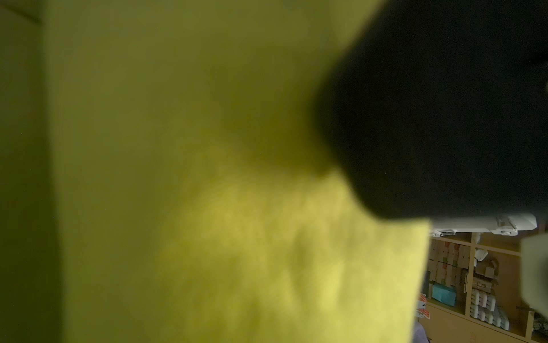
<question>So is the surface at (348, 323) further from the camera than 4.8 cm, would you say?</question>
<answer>Yep.</answer>
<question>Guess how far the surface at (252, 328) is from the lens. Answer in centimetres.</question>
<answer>Approximately 6.3 cm.</answer>
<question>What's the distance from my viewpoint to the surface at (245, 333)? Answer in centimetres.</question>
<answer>Approximately 7.4 cm.</answer>
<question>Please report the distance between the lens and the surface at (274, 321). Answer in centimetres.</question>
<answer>Approximately 7.5 cm.</answer>
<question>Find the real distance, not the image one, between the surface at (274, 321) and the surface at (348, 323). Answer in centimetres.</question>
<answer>Approximately 4.2 cm.</answer>
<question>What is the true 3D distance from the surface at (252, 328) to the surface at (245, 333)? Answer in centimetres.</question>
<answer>Approximately 1.5 cm.</answer>
